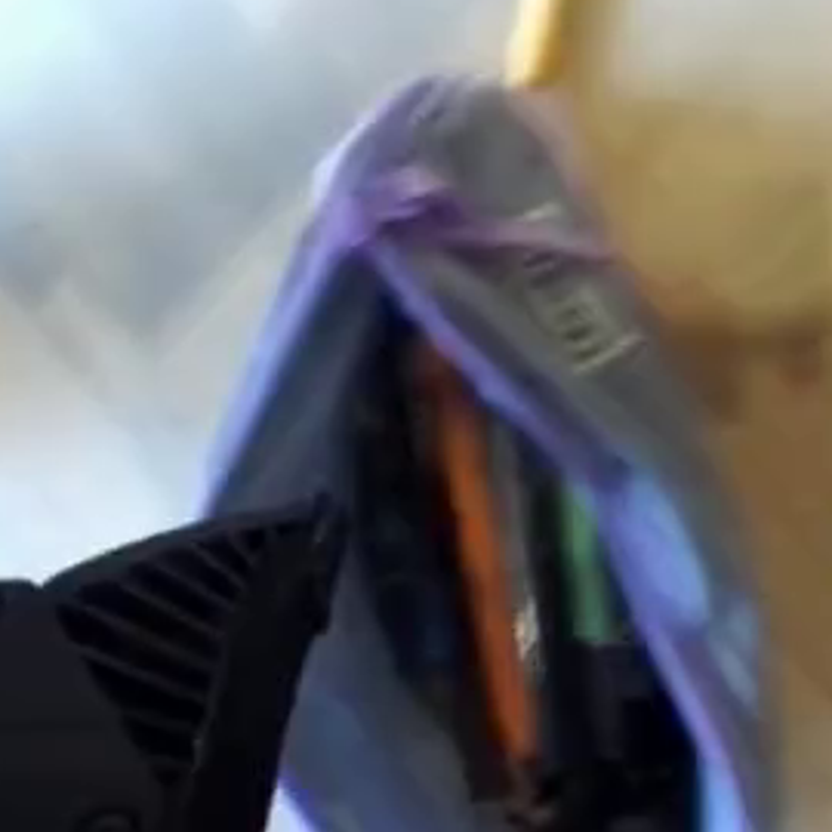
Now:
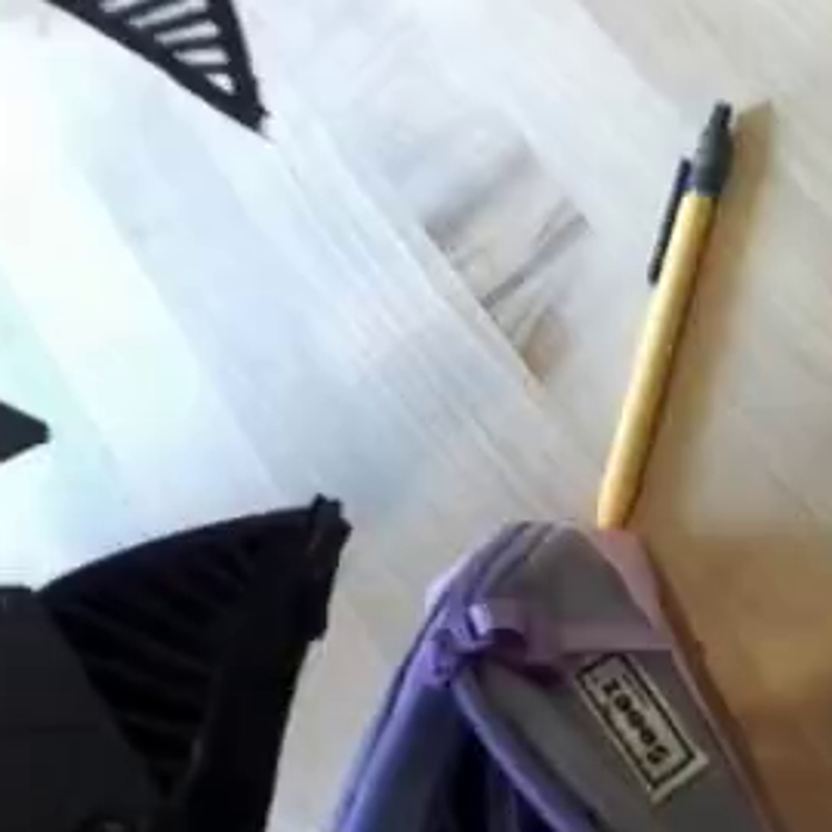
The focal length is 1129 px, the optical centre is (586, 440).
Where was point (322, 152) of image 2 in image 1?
out of view
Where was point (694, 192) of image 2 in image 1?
out of view
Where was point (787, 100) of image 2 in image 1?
out of view
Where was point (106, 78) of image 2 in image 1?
out of view
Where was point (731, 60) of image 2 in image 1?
out of view
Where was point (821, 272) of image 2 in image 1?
out of view
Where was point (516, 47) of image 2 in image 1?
out of view
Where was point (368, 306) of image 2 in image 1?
out of view
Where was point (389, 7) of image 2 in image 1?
out of view
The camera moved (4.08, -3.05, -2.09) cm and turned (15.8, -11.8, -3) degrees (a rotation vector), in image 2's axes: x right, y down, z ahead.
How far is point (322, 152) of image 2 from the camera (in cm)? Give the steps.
Same point in image 1: out of view, so can't triangulate
Depth: about 40.8 cm
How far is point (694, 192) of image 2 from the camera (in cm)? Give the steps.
Same point in image 1: out of view, so can't triangulate
Depth: about 36.3 cm
